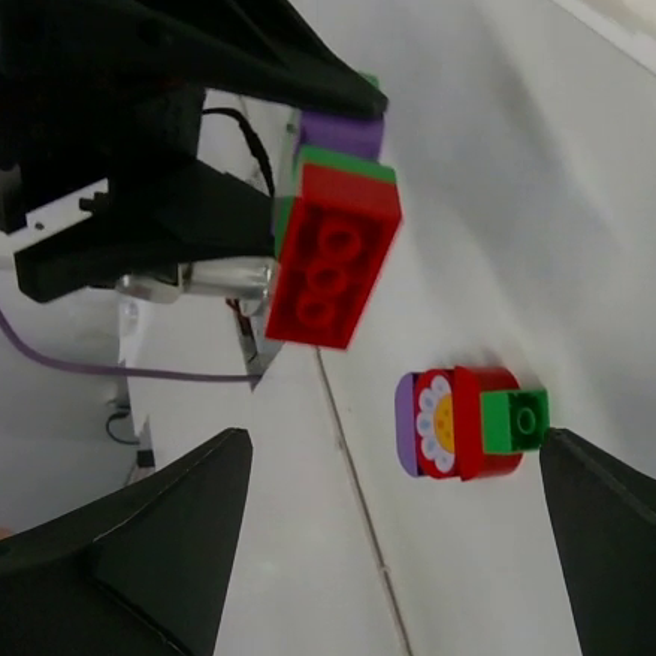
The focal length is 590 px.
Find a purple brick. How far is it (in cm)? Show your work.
Location: (356, 138)
Opposite edges: (301, 132), (381, 140)
Span in the image = √((381 − 301)² + (140 − 132)²) = 80 px
Real span ≈ 2.9 cm
Depth = focal length × real span / span in the image = 590 × 2.9 / 80 = 21.4 cm
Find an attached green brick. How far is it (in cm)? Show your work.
Location: (516, 417)
Opposite edges: (481, 422), (549, 422)
Span in the image = 549 − 481 = 68 px
Real span ≈ 3.6 cm
Depth = focal length × real span / span in the image = 590 × 3.6 / 68 = 31.2 cm
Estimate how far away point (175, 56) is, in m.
0.176
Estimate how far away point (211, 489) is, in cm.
11.8
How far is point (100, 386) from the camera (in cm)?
134.0
